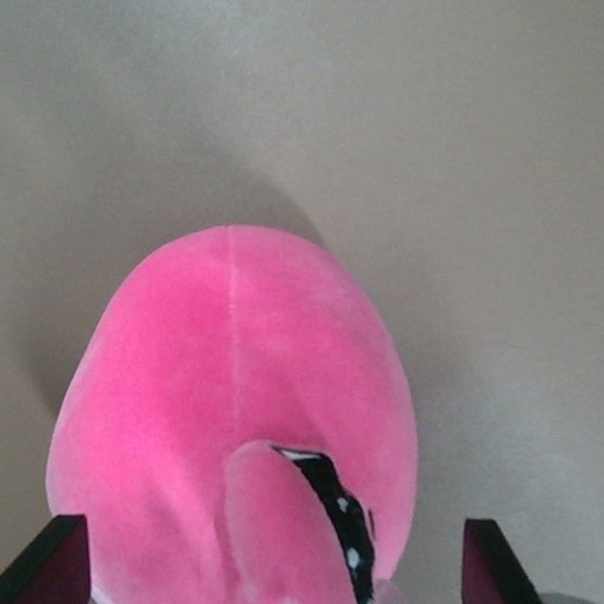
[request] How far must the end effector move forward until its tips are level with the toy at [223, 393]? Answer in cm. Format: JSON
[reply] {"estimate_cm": 2.2}
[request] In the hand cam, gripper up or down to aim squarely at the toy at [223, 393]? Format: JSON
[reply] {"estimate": "up"}
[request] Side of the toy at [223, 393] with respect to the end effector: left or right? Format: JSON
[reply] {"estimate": "left"}
